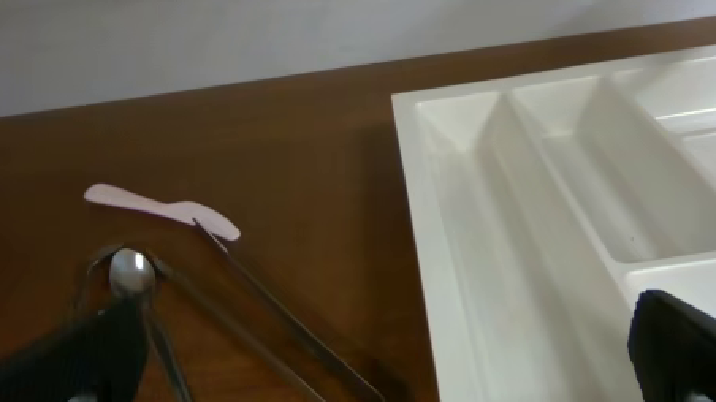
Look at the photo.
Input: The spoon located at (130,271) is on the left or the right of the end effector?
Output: I'm going with left.
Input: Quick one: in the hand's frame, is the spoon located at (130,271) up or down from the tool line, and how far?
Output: The gripper should go 0.158 m down.
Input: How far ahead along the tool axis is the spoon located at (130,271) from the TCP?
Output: Roughly 0.197 m.
